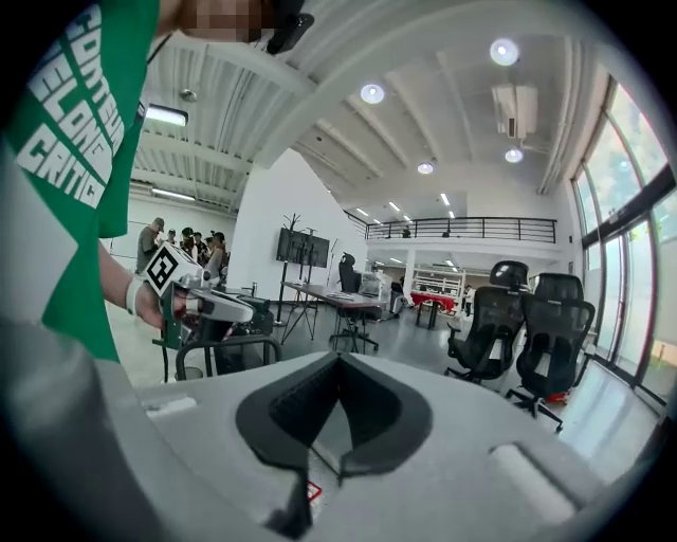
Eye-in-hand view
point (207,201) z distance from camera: 3.5 m.
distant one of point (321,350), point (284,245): Point (284,245).
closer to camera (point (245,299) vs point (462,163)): Point (245,299).
